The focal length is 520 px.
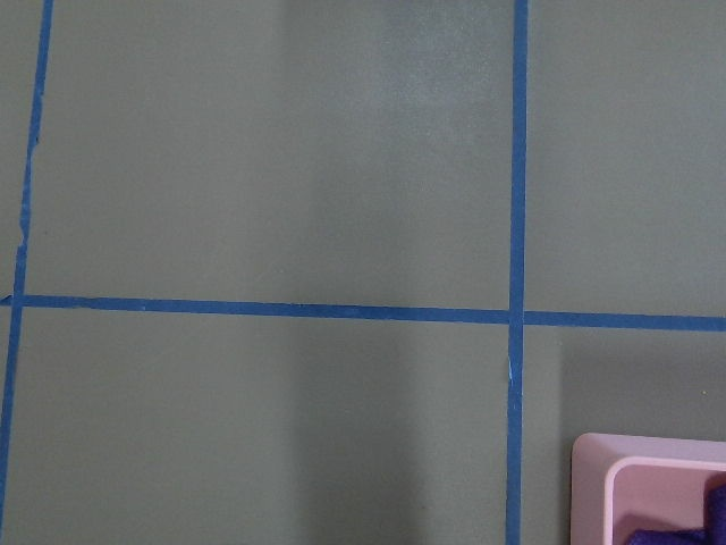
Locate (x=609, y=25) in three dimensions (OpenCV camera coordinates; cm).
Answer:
(18.4, -18.4, 39.2)

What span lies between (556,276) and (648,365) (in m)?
0.087

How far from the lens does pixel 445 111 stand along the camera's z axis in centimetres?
40.2

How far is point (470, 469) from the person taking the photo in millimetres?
378

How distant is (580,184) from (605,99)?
0.067 meters

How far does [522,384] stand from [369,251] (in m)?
0.148

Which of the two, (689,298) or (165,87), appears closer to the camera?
(689,298)

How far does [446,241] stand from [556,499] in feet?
0.651

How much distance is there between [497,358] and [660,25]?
27.4cm

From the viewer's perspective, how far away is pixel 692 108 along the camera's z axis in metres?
0.379

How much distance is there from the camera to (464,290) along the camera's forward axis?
1.276ft

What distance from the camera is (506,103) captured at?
1.301ft

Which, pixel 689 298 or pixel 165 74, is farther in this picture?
pixel 165 74

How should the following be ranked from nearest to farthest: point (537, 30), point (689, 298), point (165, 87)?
point (689, 298) → point (537, 30) → point (165, 87)

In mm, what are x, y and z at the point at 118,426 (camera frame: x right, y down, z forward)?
(-194, 123, 414)

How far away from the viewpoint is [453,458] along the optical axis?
380 mm

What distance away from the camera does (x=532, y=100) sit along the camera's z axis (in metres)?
0.394

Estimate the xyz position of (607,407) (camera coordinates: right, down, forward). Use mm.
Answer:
(171, 96, 369)

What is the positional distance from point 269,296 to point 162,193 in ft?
0.407

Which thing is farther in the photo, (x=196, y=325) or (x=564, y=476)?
(x=196, y=325)

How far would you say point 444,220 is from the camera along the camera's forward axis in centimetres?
39.5

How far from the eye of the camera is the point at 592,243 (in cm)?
38.0

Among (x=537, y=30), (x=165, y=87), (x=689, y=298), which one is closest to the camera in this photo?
(x=689, y=298)
